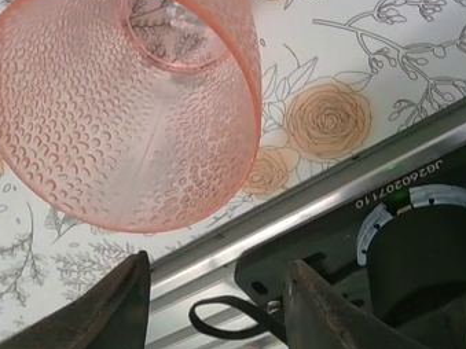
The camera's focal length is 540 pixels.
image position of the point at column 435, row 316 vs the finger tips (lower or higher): Lower.
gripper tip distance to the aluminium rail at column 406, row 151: 13.8 centimeters.
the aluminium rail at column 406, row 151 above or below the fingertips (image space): Above.
